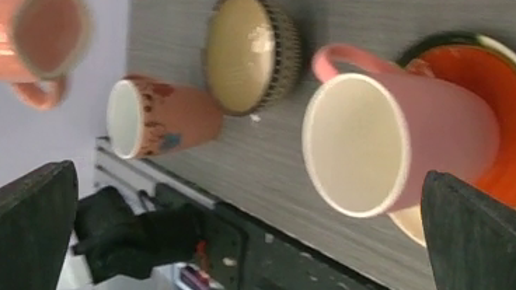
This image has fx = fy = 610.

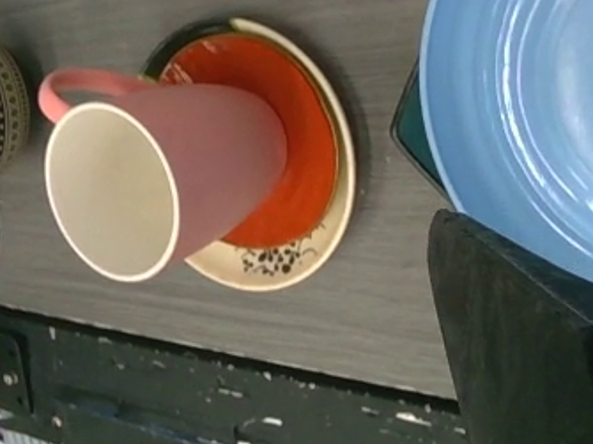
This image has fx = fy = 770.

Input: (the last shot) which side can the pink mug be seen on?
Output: Left.
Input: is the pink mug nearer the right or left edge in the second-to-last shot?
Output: Right.
